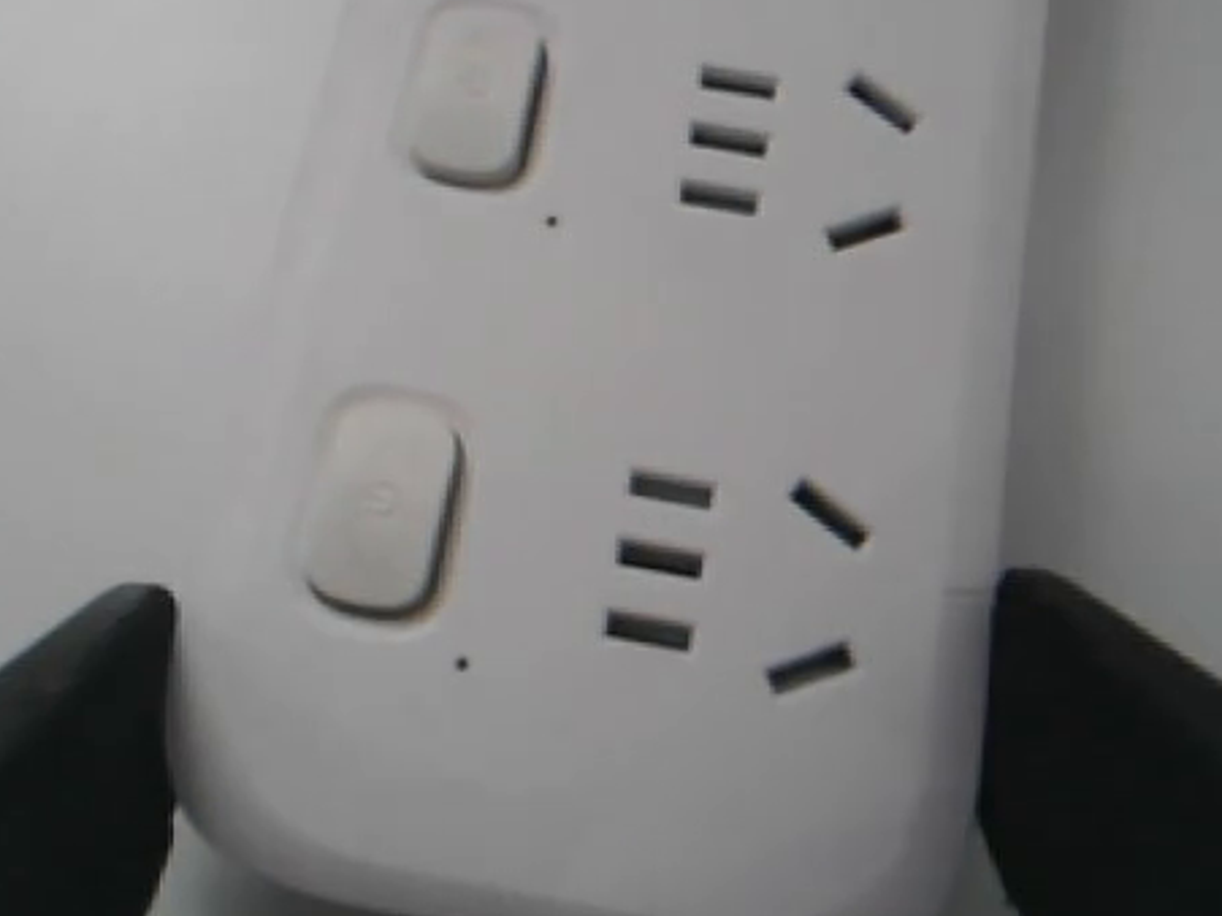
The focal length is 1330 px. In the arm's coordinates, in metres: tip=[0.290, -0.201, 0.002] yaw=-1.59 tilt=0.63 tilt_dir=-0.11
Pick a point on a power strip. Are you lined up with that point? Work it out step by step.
Power strip: at (586, 649)
Spot straight below the gripper: (585, 728)
Gap right in the picture ≈ 0.000 m
Gap up in the picture ≈ 0.007 m
Picture right, in the arm's axes = (cos(yaw), sin(yaw)) = (cos(-1.59), sin(-1.59)) = (-0.019, -1.000)
Picture up, in the arm's axes = (-sin(yaw), cos(yaw)) = (1.000, -0.019)
Move = gap right * picture right + gap up * picture up = 0.000 * (-0.019, -1.000) + 0.007 * (1.000, -0.019) = (0.007, 0.000) m
Target = tip + move = (0.290, -0.201) + (0.007, 0.000) = (0.297, -0.201) m
Distance to move = sqrt(0.007^2 + 0.000^2) = 0.007 m
Lined up (within 0.02 m)? 0.007 < 0.02, so yes
